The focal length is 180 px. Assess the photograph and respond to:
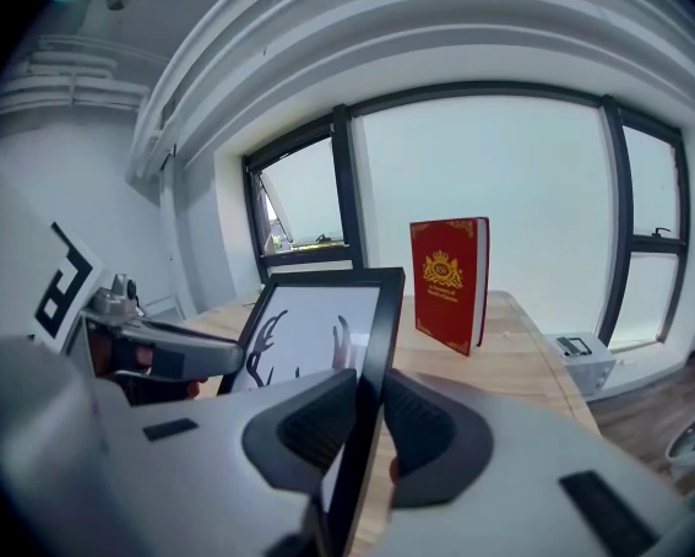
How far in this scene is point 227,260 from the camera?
128.3cm

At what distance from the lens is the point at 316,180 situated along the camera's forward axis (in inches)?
46.94

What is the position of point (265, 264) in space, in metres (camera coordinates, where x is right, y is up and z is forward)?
(-0.691, 0.117, 1.502)

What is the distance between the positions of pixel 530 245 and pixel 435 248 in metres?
0.888

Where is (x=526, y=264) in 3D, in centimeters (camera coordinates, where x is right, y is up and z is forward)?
(97.3, 7.7, 74.3)

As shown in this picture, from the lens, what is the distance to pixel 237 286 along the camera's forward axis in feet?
4.417

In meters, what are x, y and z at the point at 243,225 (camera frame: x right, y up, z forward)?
(-0.838, 0.421, 1.367)

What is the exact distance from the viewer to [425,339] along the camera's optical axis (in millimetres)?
402

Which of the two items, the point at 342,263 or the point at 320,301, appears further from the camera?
the point at 342,263

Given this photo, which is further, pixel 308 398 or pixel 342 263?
pixel 342 263

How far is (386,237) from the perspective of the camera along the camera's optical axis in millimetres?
1075

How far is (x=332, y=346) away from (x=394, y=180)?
3.499 ft

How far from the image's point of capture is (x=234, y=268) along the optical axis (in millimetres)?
1328

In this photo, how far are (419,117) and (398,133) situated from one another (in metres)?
0.151

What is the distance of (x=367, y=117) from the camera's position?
35.55 inches

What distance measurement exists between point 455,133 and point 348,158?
609 millimetres

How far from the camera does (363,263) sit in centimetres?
109.0

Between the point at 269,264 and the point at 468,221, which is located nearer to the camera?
the point at 468,221

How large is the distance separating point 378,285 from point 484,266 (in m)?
0.264

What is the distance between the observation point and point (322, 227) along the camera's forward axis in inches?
57.95

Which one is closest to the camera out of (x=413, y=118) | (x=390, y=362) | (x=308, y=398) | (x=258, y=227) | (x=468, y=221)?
(x=308, y=398)

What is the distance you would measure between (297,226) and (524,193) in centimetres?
164.4

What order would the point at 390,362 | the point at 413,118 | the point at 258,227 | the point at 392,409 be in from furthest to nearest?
the point at 258,227 → the point at 413,118 → the point at 390,362 → the point at 392,409
